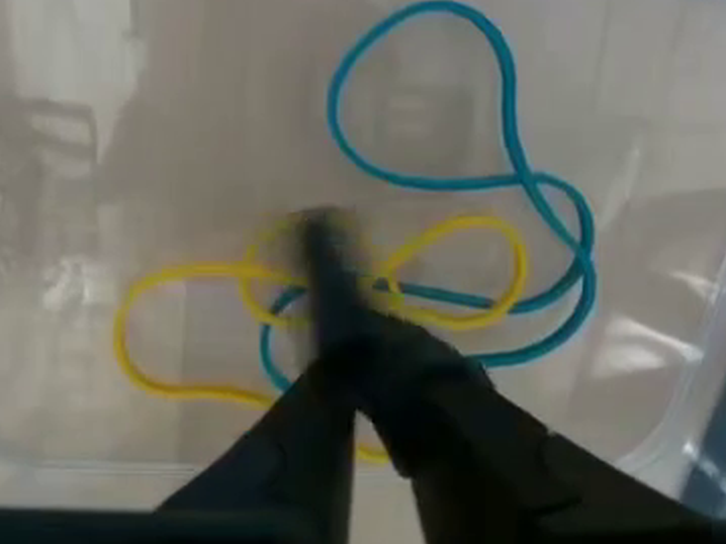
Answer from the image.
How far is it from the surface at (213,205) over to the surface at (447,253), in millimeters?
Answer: It's about 51 millimeters.
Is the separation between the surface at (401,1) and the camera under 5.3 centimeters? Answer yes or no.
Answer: No
